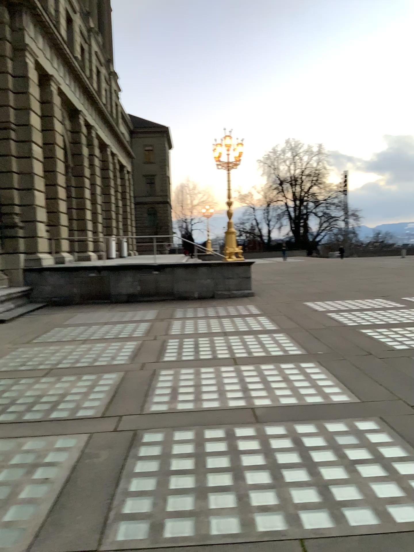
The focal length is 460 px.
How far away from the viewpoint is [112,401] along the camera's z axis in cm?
493

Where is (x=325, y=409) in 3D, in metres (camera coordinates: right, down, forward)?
(1.14, 1.34, 4.42)

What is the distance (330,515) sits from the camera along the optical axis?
108 inches

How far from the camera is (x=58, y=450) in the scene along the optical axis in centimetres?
379

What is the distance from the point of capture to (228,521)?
8.89 ft

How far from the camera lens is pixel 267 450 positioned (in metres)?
3.61

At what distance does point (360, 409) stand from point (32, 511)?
296 cm

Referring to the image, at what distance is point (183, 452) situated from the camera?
3.63 metres

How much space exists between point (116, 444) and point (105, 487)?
697 millimetres

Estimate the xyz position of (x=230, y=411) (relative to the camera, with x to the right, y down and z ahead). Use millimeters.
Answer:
(240, 1384, 4496)

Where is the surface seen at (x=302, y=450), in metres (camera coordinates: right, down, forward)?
(0.75, 1.41, 3.60)

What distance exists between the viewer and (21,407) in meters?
4.91

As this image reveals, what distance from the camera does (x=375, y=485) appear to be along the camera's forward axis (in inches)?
121

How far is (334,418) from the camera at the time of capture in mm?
4211
